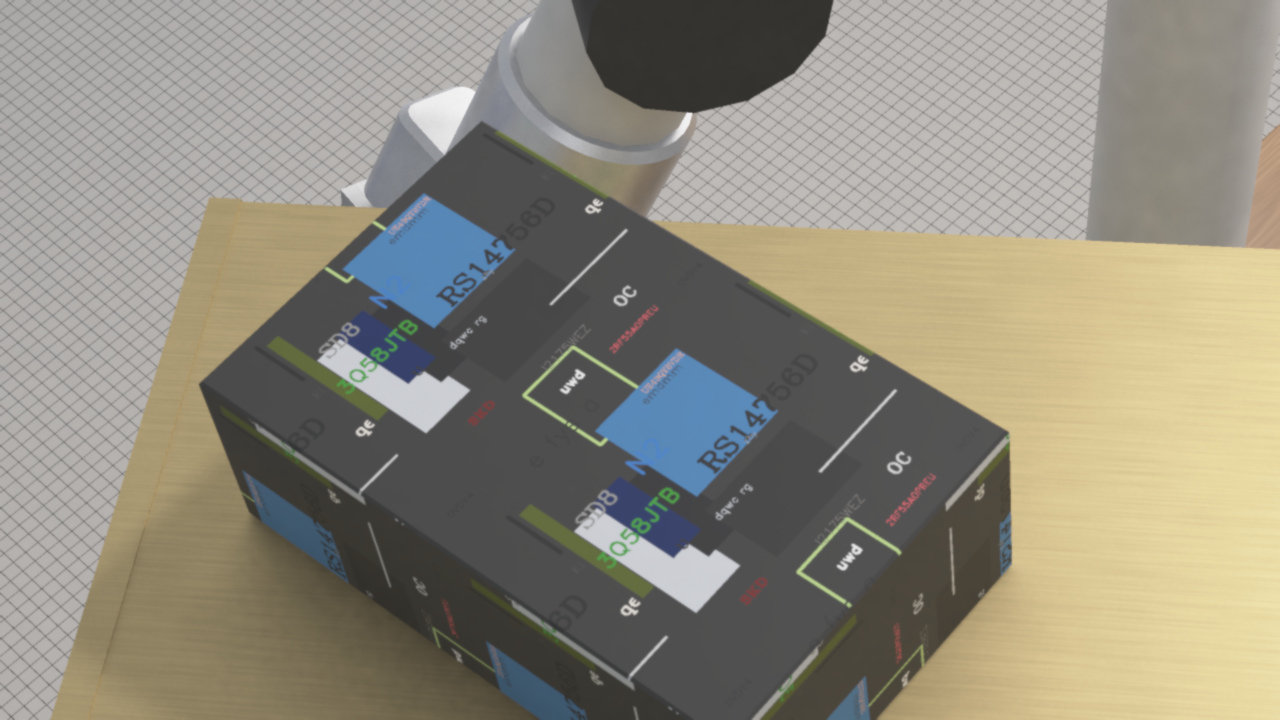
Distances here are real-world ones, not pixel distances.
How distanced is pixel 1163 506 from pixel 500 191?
17.5 cm

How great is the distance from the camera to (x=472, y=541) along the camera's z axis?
64.2 centimetres

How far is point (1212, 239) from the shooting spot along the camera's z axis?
3.592 ft

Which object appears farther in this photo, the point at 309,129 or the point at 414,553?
the point at 309,129

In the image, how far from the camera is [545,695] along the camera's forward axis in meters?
0.662

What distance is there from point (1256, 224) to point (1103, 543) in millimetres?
948

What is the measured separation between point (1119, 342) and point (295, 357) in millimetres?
204

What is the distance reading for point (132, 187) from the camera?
107.22 inches

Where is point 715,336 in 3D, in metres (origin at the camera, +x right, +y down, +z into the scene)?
(0.017, -0.005, 0.668)

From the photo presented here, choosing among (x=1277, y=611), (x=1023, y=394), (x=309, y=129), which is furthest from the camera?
(x=309, y=129)

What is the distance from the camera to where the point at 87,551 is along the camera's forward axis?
2.481 meters

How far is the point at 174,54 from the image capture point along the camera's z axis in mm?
2821

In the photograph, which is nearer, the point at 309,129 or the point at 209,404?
the point at 209,404

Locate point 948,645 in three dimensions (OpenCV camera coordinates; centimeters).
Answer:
(7.2, 6.6, 67.7)

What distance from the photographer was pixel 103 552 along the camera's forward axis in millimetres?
719

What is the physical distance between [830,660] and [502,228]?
0.139 m

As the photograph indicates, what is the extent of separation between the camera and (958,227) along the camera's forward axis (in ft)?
8.481
